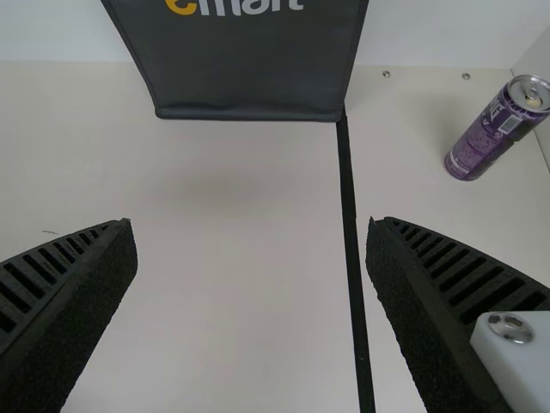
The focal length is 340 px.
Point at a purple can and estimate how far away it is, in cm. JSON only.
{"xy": [493, 133], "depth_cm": 40.7}
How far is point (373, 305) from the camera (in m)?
0.421
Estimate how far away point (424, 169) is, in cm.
50.5
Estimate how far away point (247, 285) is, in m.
0.428
